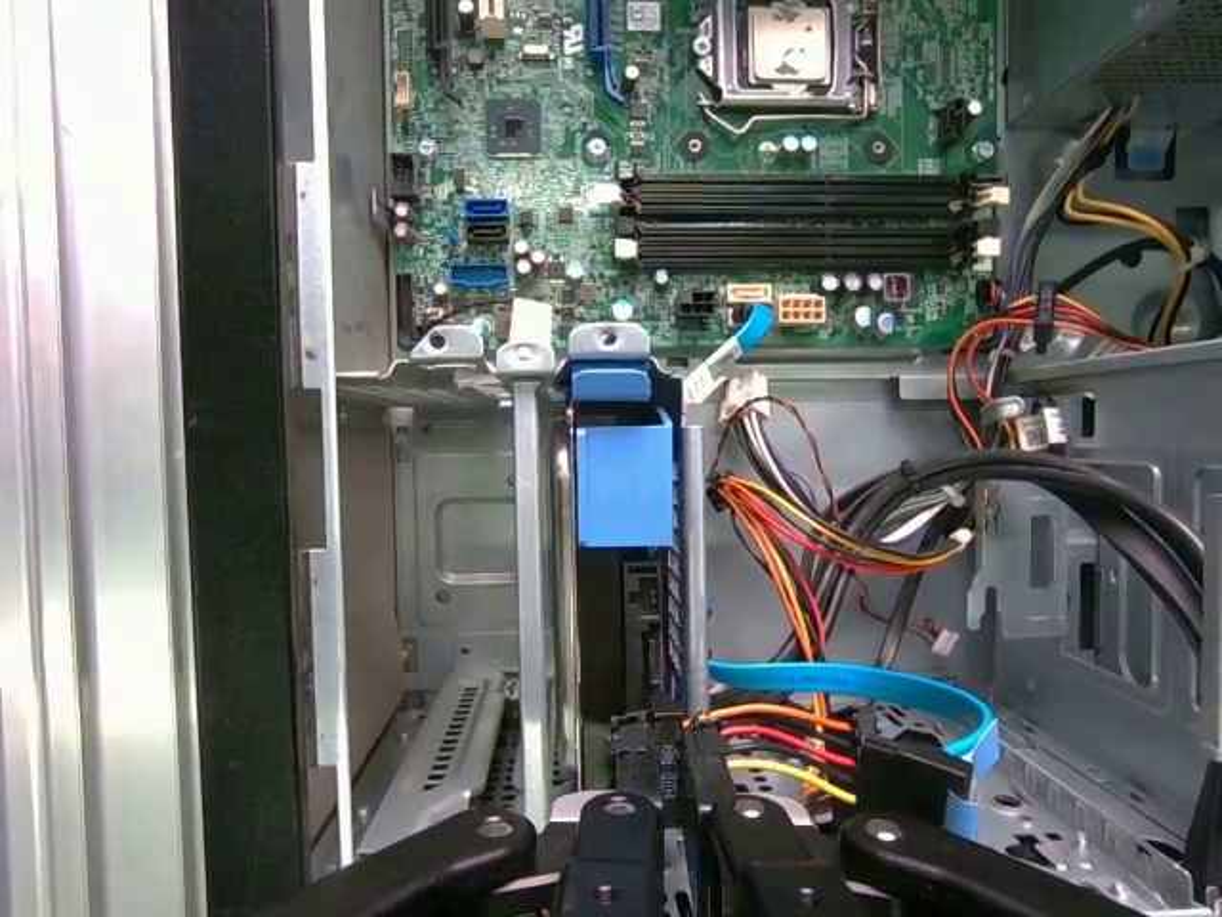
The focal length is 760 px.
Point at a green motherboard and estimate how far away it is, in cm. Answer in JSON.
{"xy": [541, 109], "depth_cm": 30.0}
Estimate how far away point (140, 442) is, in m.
0.314
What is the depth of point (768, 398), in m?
0.301
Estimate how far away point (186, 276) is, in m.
0.143
